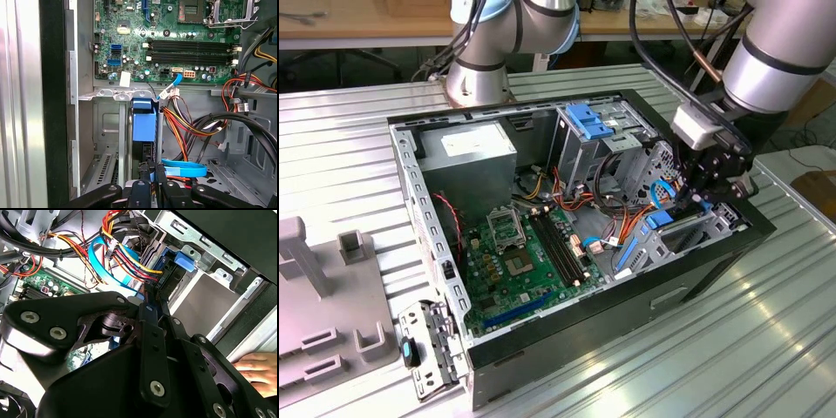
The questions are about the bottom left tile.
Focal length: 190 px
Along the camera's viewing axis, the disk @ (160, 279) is 15.6cm out.
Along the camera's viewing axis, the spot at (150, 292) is 15.4cm out.
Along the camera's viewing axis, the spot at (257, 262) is 13.7cm out.
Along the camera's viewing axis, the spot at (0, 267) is 24.7cm out.
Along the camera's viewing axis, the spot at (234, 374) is 9.9cm out.
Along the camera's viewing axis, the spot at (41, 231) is 22.8cm out.
